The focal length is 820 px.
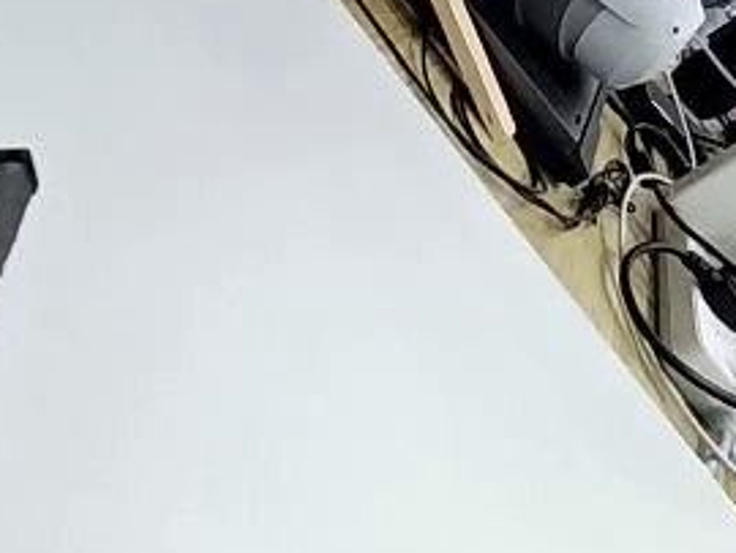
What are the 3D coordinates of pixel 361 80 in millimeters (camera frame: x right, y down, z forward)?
(-3, -85, 349)

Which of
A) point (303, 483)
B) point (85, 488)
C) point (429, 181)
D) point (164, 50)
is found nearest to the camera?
point (85, 488)

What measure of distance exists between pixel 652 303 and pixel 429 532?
0.310 m

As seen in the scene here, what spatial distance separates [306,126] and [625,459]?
19.1cm

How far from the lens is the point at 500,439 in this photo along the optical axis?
0.952ft

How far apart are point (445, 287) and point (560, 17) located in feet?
0.818

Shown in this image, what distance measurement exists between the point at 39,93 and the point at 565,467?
0.220m

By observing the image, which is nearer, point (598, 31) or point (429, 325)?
point (429, 325)

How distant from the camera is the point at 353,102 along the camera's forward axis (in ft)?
1.092

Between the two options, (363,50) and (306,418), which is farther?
(363,50)

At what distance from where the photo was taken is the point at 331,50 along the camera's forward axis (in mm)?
340

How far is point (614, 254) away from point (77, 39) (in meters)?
0.363

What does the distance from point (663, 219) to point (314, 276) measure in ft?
1.274

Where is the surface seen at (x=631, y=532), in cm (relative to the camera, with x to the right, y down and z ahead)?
(10.0, 9.5, 32.4)

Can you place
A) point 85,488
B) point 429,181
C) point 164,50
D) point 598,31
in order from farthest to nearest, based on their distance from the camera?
1. point 598,31
2. point 429,181
3. point 164,50
4. point 85,488

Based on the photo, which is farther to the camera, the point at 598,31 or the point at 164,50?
the point at 598,31

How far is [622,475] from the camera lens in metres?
0.342

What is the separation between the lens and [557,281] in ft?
1.276

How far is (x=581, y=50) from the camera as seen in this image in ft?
1.614

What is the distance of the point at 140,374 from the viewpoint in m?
0.195

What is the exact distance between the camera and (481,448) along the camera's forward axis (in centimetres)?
27.9

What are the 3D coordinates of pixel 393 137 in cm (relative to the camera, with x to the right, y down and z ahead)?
(1.1, -5.9, 34.4)

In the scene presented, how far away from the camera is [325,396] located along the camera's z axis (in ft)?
0.776
